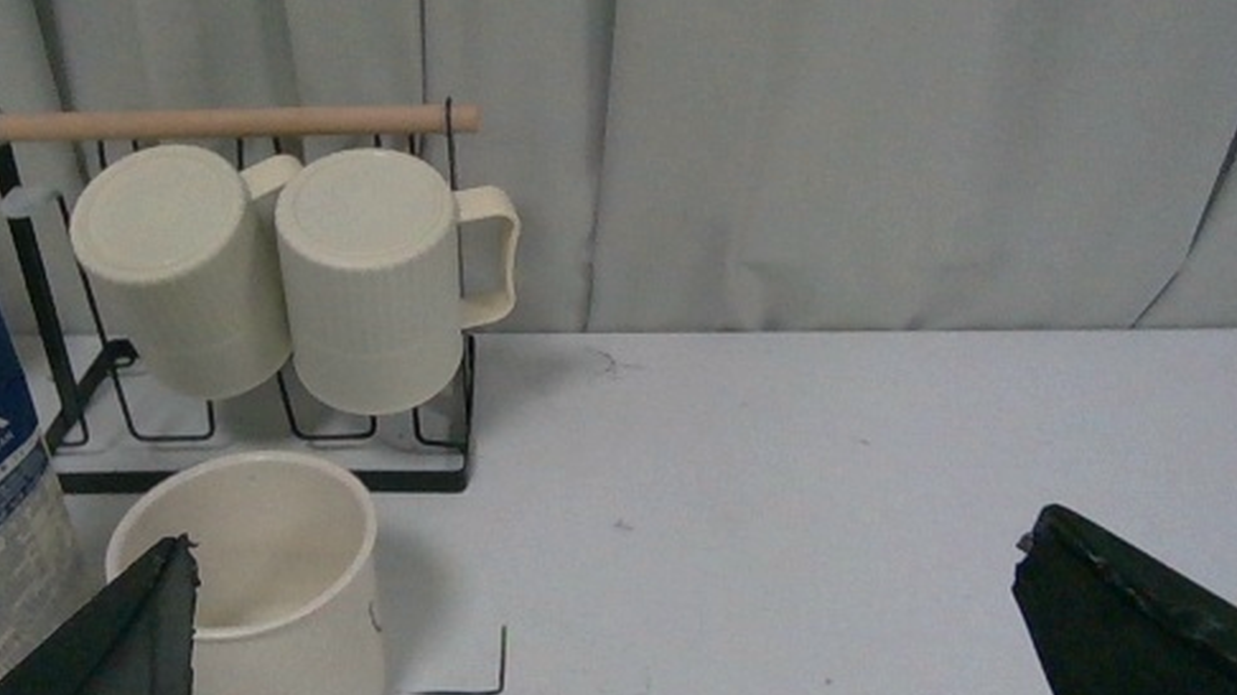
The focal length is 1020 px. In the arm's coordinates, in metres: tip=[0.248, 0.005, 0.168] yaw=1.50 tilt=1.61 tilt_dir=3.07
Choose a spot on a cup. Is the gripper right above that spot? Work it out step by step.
Cup: at (288, 652)
Going straight down, the gripper lands: below the picture
Offset right in the picture ≈ -0.079 m
Offset up in the picture ≈ 0.164 m
Picture right, in the arm's axes = (cos(yaw), sin(yaw)) = (cos(1.50), sin(1.50)) = (0.071, 0.997)
Picture up, in the arm's axes = (-sin(yaw), cos(yaw)) = (-0.997, 0.071)
Move = offset right · picture right + offset up · picture up = -0.079 · (0.071, 0.997) + 0.164 · (-0.997, 0.071) = (-0.169, -0.067) m
Goal = tip + move = (0.248, 0.005) + (-0.169, -0.067) = (0.079, -0.062) m
Distance to move = √((-0.169)² + (-0.067)²) = 0.182 m
Lined up (within 0.02 m)? 0.182 ≥ 0.02, so no
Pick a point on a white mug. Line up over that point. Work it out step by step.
White mug: at (367, 220)
Going straight down, the gripper lands: below the picture
Offset right in the picture ≈ -0.060 m
Offset up in the picture ≈ 0.310 m
Picture right, in the arm's axes = (cos(yaw), sin(yaw)) = (cos(1.50), sin(1.50)) = (0.071, 0.997)
Picture up, in the arm's axes = (-sin(yaw), cos(yaw)) = (-0.997, 0.071)
Move = offset right · picture right + offset up · picture up = -0.060 · (0.071, 0.997) + 0.310 · (-0.997, 0.071) = (-0.313, -0.038) m
Goal = tip + move = (0.248, 0.005) + (-0.313, -0.038) = (-0.065, -0.033) m
Distance to move = √((-0.313)² + (-0.038)²) = 0.315 m
Lined up already (within 0.02 m)? 0.315 ≥ 0.02, so no
